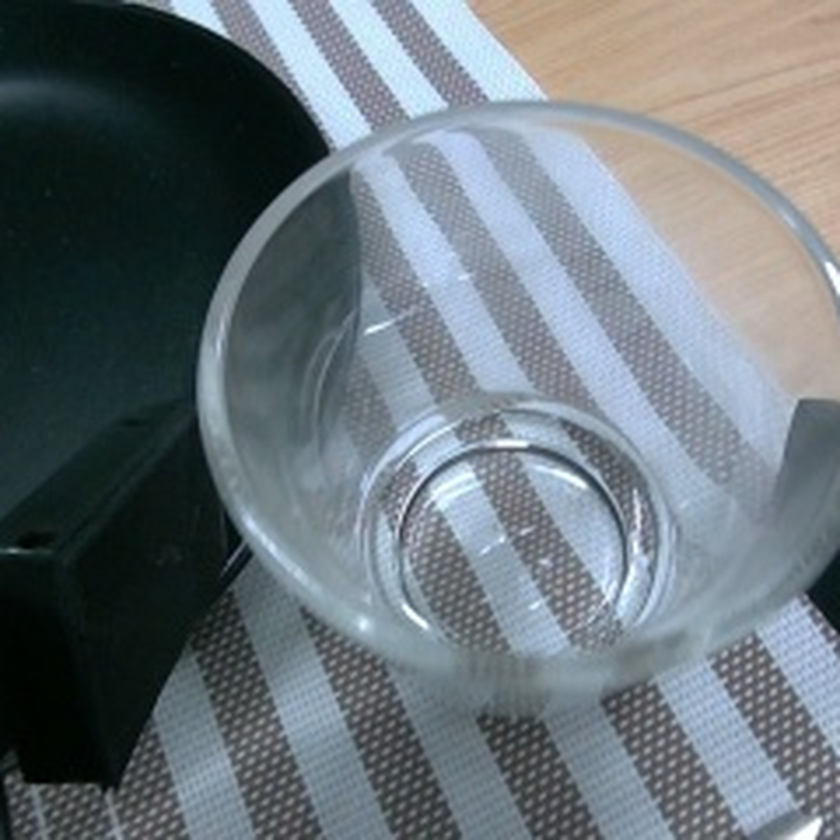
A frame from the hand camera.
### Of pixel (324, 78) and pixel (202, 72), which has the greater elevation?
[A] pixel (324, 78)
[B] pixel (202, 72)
B

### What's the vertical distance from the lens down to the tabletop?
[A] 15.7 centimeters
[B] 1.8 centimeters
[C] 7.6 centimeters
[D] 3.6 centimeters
A

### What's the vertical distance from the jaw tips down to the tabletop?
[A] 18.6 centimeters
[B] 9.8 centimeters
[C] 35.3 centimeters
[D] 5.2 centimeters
D

